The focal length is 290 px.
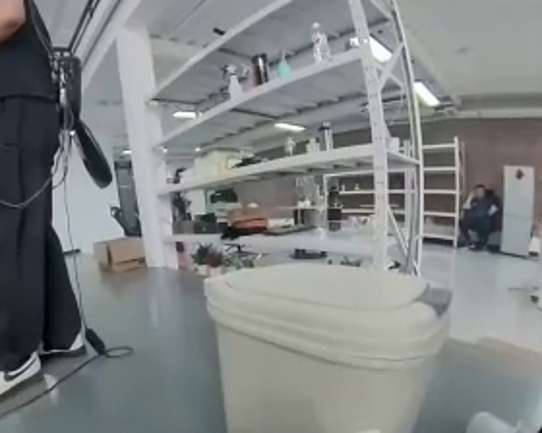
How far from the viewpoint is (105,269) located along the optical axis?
8.901 ft

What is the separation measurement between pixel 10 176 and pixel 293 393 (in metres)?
0.902

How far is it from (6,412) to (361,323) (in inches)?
38.33

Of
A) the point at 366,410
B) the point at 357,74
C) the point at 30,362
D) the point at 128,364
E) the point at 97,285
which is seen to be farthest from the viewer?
the point at 97,285

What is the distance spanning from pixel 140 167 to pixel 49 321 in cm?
198.8

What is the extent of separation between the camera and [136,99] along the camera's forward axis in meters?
2.551

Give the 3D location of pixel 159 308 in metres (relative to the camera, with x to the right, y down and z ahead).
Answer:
(-0.594, 0.487, 1.465)

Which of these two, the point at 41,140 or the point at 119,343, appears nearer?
the point at 41,140

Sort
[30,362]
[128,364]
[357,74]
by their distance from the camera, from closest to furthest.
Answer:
[30,362], [128,364], [357,74]

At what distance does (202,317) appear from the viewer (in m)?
1.327

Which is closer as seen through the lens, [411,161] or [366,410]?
[366,410]

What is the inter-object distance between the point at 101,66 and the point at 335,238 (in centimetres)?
316.2

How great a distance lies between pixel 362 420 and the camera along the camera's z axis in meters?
0.256

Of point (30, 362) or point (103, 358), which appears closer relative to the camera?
point (30, 362)

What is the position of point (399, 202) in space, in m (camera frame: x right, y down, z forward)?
(2.484, -0.356, 6.017)

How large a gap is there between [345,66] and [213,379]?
57.00 inches

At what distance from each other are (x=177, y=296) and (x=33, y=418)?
3.953 ft

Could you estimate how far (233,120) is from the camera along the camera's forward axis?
7.283 feet

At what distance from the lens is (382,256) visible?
134.5cm

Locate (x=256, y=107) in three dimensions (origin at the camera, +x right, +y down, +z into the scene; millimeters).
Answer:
(-71, -710, 2000)

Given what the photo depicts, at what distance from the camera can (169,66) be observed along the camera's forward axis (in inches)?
143.36

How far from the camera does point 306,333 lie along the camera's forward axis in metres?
0.269

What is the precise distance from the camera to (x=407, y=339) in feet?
0.796
